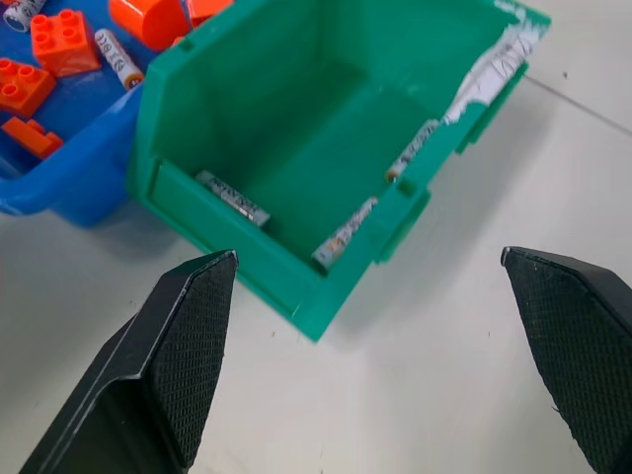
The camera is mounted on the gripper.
Q: nearer the camera? the spot at (542, 328) or the spot at (476, 114)
Tell me briefly.
A: The spot at (542, 328) sits closer.
Q: nearer the camera? the spot at (337, 301) or the spot at (184, 214)
Tell me briefly.
A: The spot at (337, 301) sits closer.
Q: i need the depth for the spot at (168, 167)
A rough figure will do. Tell me briefly.
A: It's about 181 millimeters away.
Q: Estimate the camera's range to the spot at (263, 242). A rough figure will do. Tell me briefly.
A: It's 165 millimeters away.
Q: Work out how far the spot at (259, 255) is from the camera's viewpoint. A rough figure will do. Tell me briefly.
A: It's about 168 millimeters away.
Q: In the actual world, the spot at (337, 301) is how far from the spot at (259, 255)? A rough figure will do. Tell me briefly.
A: It's about 39 millimeters.
Q: Can you estimate how far the spot at (542, 328) is from the spot at (476, 114)? A rough figure will do. Tell me briefly.
A: 125 millimeters or so.
Q: Between the spot at (263, 242) and the spot at (184, 214), how far is it? A rough figure will do. Tell me briefly.
A: ~47 millimeters
